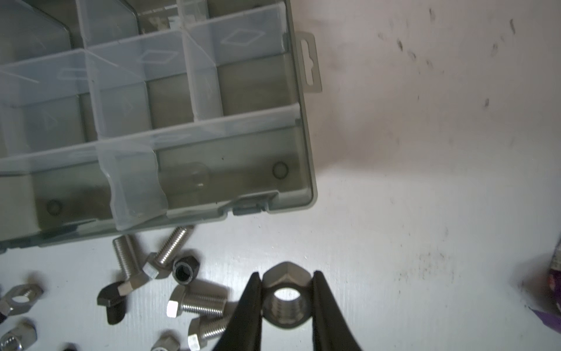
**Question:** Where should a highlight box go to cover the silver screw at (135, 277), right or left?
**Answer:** left

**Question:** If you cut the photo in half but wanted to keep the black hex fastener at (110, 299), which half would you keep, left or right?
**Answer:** left

